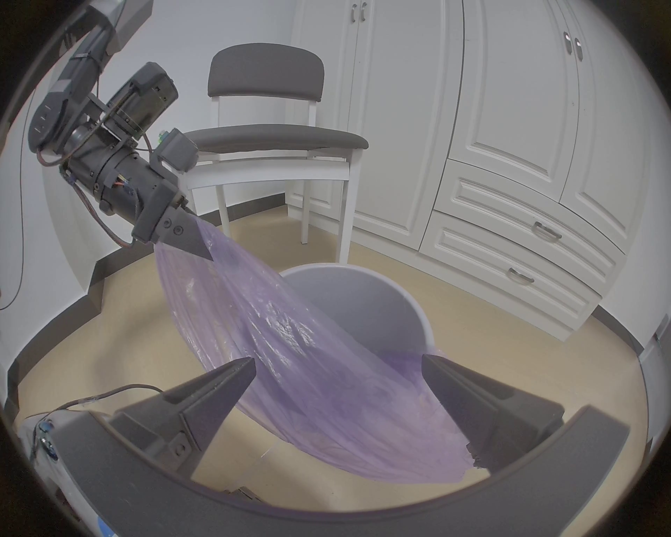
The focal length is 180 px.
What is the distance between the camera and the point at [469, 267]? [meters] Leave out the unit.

0.582

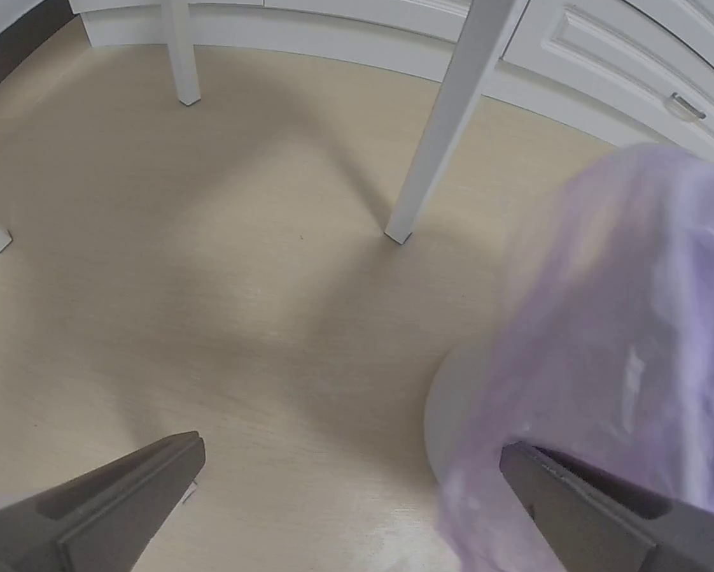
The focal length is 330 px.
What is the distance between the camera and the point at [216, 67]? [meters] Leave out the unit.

0.463

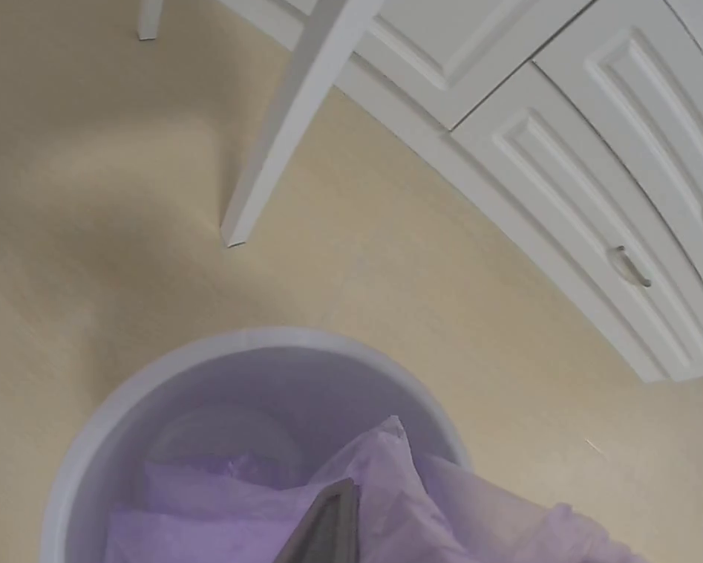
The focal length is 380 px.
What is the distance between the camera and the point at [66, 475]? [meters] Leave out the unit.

0.124

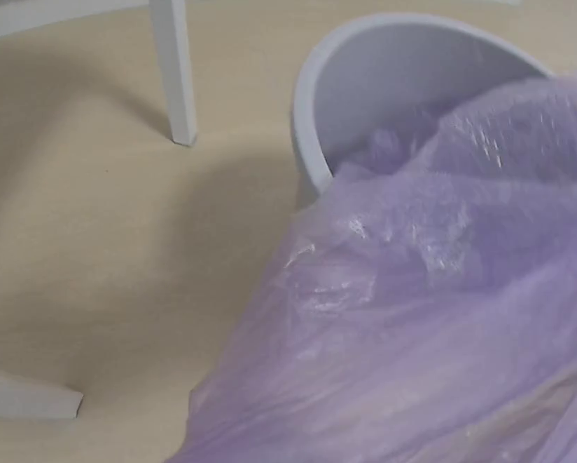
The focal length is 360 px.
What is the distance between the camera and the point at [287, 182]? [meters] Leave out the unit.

0.440

